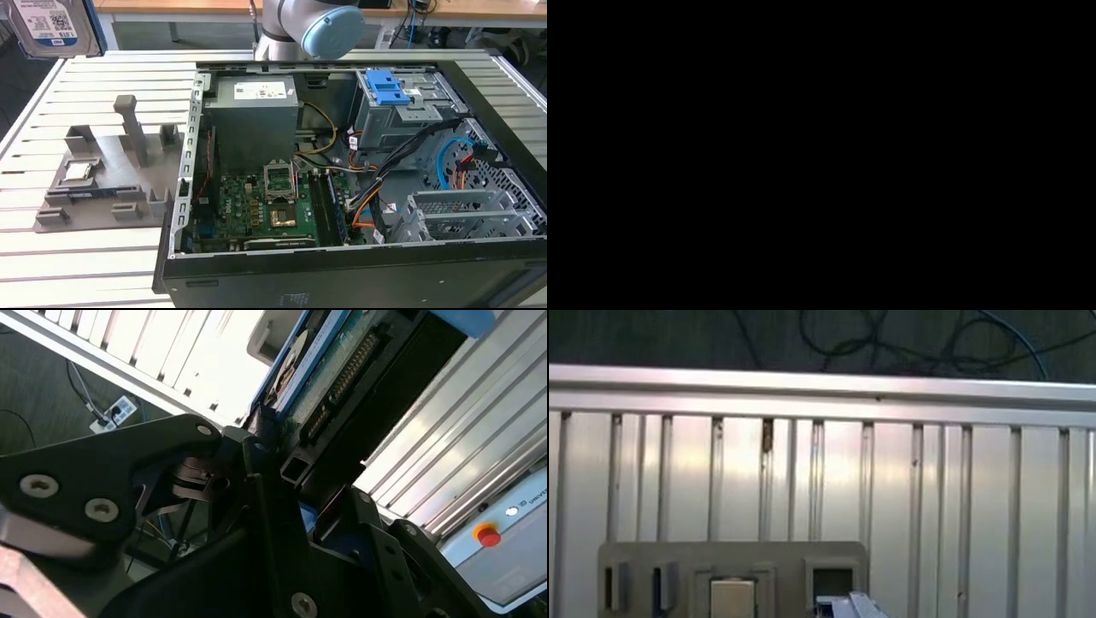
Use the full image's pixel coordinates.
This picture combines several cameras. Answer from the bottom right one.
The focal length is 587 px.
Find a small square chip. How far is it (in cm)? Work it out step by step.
Pixel: (729, 601)
Endpoints: (710, 601), (754, 601)
Span in the image = 754 − 710 = 44 px
Physical span ≈ 3.3 cm
Depth = focal length × physical span ÷ span in the image = 587 × 3.3 ÷ 44 = 44.0 cm
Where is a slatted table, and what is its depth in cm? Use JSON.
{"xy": [1065, 601], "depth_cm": 46.8}
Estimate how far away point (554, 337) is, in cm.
129.8
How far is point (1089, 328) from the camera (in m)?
1.34
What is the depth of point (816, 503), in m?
0.47
